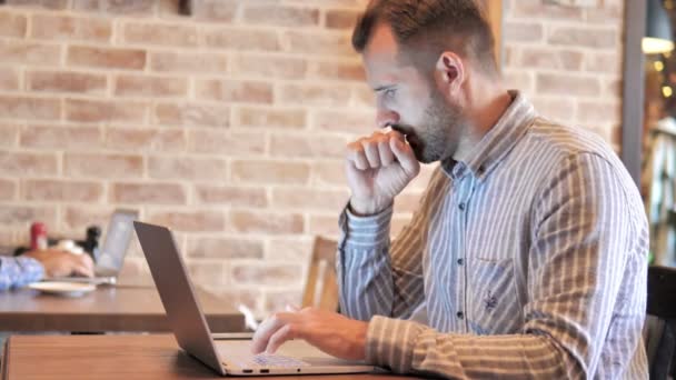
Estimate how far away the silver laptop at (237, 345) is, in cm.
148.5
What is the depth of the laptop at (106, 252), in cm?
303.9
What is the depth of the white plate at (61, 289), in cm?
257.8
